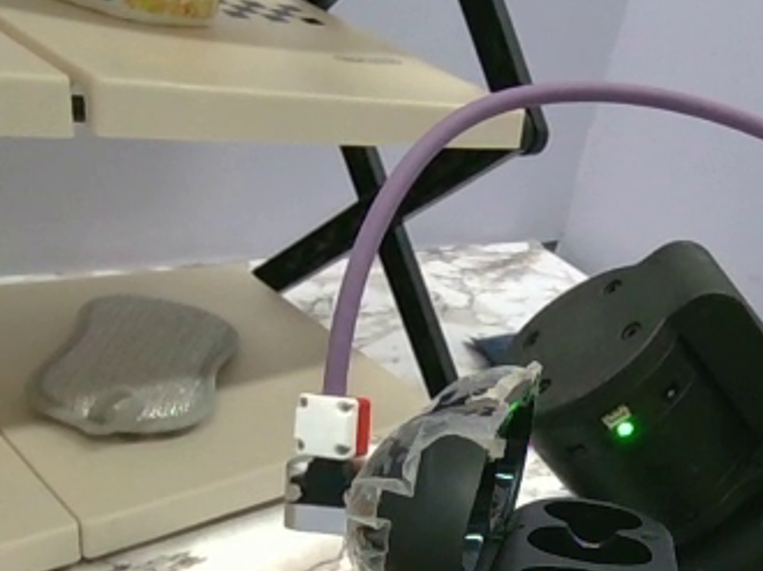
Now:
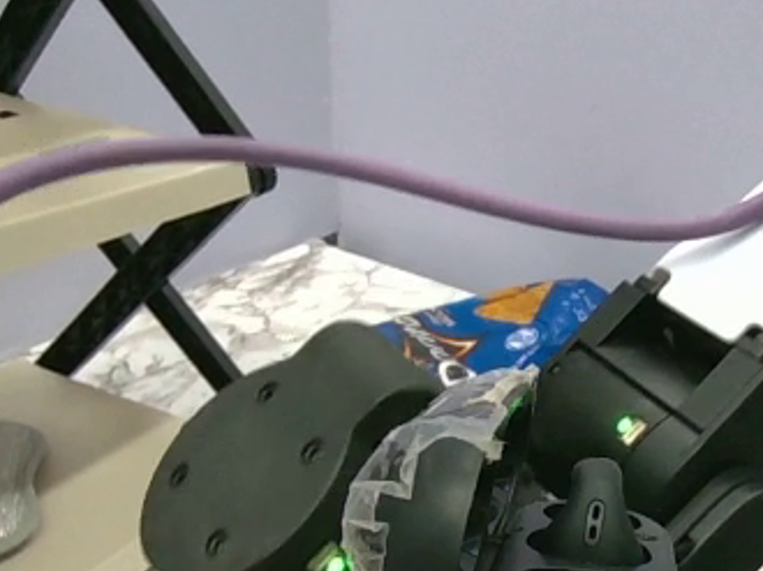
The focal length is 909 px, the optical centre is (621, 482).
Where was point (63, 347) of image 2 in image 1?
[282, 263]
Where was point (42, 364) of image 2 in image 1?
[258, 274]
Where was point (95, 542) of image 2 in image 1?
[257, 447]
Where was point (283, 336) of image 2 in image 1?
[483, 317]
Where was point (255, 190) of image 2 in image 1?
[523, 147]
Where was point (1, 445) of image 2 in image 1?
[198, 331]
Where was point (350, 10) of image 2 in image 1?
[640, 33]
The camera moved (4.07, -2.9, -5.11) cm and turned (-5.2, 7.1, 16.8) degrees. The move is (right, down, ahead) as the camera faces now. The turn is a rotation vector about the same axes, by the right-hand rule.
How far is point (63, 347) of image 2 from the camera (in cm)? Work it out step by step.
In image 1: (282, 263)
Lens distortion: small
Corrected for the turn = (282, 263) rotated by (5.2, -7.1, -16.8) degrees = (72, 293)
Disparity in y = 293 - 347 = -54 px
Pixels from centre = 293 - 482 = -189 px
Depth = (focal length * move down - pixels from centre * move ahead) / disparity = (909 * (-2.9) - (-189) * (-5.11)) / (-54) = (-2636.1 - 965.79) / (-54) = -3601.89 / (-54) = 66.7 cm
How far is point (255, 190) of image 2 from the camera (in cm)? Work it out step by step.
In image 1: (523, 147)
Lens distortion: small
Corrected for the turn = (523, 147) rotated by (5.2, -7.1, -16.8) degrees = (290, 103)
Disparity in y = 103 - 190 = -87 px
Pixels from centre = 103 - 482 = -379 px
Depth = (focal length * move down - pixels from centre * move ahead) / disparity = (909 * (-2.9) - (-379) * (-5.11)) / (-87) = (-2636.1 - 1936.69) / (-87) = -4572.79 / (-87) = 52.6 cm
